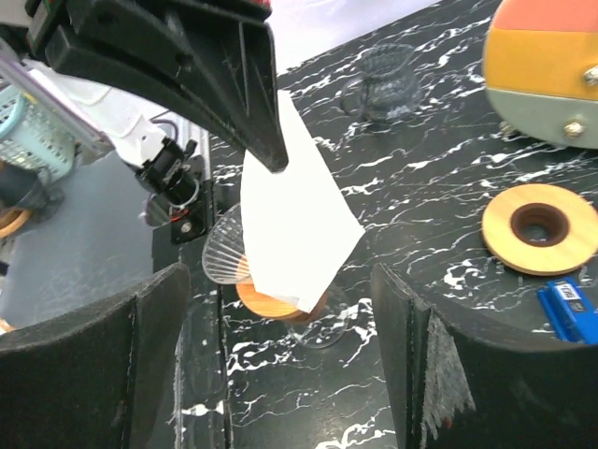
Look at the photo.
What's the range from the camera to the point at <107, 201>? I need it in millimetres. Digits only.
786

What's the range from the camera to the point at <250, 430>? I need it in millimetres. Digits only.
445

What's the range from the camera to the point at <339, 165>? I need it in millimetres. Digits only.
613

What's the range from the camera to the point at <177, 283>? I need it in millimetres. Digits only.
132

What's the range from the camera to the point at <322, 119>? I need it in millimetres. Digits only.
685

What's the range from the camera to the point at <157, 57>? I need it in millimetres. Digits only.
160

